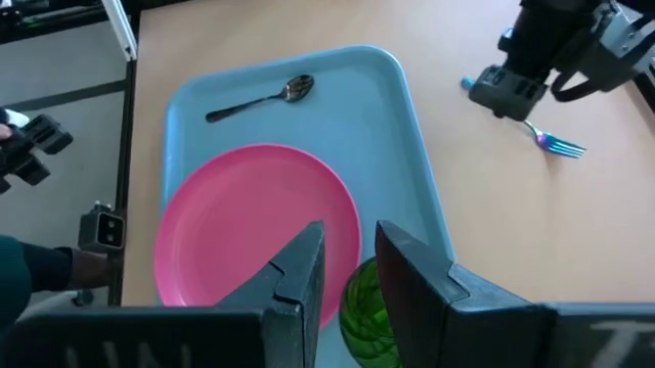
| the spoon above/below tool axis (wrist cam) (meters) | up 0.015 |
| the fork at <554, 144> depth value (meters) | 0.429 |
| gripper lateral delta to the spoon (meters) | left 0.052 |
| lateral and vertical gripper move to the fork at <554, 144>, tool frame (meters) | right 0.288, down 0.047 |
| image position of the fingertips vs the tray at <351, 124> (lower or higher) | lower |
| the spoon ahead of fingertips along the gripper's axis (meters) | 0.414 |
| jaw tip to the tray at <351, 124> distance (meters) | 0.376 |
